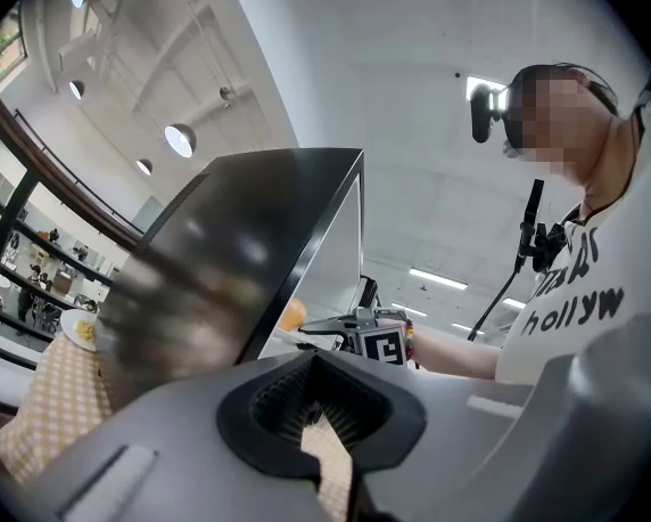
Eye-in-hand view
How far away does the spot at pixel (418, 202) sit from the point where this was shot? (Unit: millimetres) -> 2663 millimetres from the camera.
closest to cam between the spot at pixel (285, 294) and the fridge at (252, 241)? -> Closer: the spot at pixel (285, 294)
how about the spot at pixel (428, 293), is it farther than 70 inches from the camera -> Yes.
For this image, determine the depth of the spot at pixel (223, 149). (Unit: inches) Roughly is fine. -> It's roughly 118 inches from the lens.
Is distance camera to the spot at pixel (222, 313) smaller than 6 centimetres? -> No.
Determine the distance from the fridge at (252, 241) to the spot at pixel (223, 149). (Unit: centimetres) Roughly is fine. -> roughly 425 centimetres
